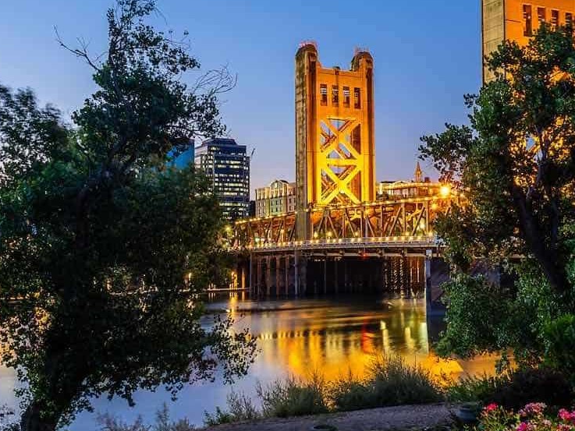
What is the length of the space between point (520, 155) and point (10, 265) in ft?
30.4

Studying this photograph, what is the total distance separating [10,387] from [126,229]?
18.7 meters

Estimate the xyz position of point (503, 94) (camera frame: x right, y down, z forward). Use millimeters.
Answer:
(4147, -2326, 14191)

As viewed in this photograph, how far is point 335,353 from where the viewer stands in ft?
120

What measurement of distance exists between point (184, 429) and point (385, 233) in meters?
56.0

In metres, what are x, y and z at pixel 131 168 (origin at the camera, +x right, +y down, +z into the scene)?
(-2.38, -0.73, 12.09)

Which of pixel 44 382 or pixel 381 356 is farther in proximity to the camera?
pixel 381 356

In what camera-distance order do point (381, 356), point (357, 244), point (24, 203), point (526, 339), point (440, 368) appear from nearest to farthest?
point (24, 203)
point (526, 339)
point (440, 368)
point (381, 356)
point (357, 244)

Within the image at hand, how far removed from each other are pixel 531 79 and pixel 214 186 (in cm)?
645

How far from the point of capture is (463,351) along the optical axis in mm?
15218

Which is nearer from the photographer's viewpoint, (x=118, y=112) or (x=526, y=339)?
(x=118, y=112)

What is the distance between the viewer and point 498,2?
3579 cm

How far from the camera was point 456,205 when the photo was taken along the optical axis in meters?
16.1

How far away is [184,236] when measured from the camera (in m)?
12.2

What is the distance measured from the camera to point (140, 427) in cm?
1514

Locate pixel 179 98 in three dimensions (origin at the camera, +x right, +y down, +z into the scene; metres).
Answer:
(-1.61, -1.77, 11.71)

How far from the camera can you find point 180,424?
48.6 ft

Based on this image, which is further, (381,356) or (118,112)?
(381,356)

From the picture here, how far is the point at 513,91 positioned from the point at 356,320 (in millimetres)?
40075

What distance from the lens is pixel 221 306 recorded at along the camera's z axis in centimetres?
6929

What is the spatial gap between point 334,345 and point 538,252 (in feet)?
86.8

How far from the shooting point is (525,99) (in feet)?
46.3

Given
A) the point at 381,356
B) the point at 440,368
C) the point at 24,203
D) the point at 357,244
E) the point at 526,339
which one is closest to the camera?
the point at 24,203
